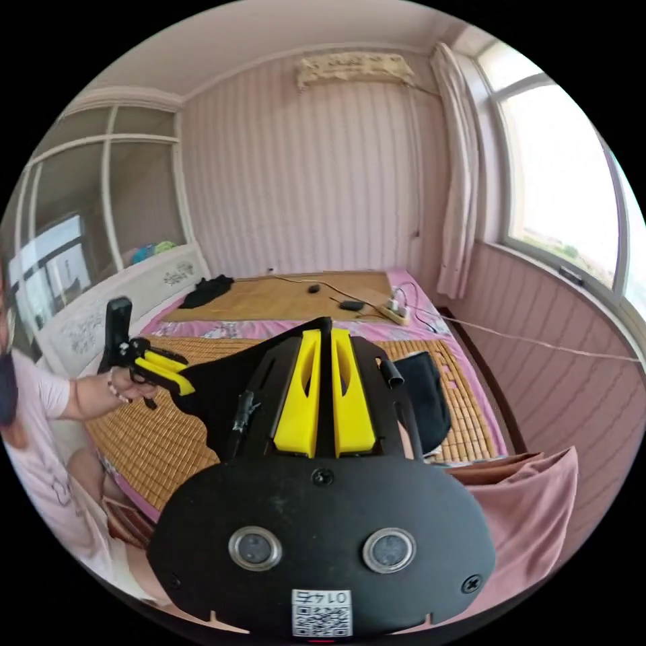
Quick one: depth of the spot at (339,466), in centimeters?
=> 4.6 cm, roughly.
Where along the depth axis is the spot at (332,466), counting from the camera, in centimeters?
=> Depth: 4.6 cm.
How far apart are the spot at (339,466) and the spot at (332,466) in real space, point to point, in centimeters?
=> Straight line: 0.2 cm.
